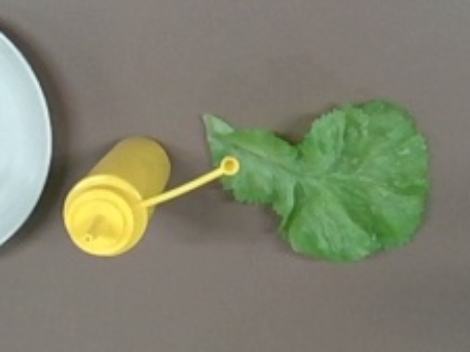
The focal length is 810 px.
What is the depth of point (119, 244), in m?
0.446
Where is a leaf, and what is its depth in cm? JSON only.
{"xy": [346, 188], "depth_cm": 57.3}
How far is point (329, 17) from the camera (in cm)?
57.2
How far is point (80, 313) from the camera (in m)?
0.612
